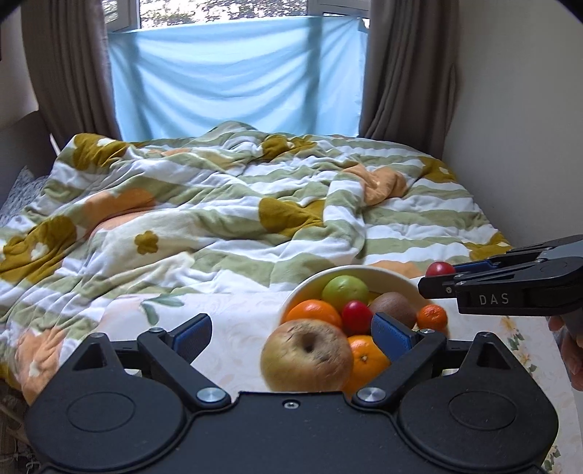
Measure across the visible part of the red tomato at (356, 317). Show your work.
Actual span ≈ 3.2 cm
Endpoints: (356, 300), (357, 334)
Span in pixels = √((357 − 356)² + (334 − 300)²) = 34 px
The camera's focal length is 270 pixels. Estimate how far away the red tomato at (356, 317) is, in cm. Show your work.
Distance = focal length × actual span / span in pixels = 270 × 3.2 / 34 = 25.4 cm
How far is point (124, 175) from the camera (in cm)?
68.6
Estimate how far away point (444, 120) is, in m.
1.049
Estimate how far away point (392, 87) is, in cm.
100.7
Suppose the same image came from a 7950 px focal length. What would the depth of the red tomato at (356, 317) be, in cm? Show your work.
Distance = focal length × actual span / span in pixels = 7950 × 3.2 / 34 = 748.2 cm
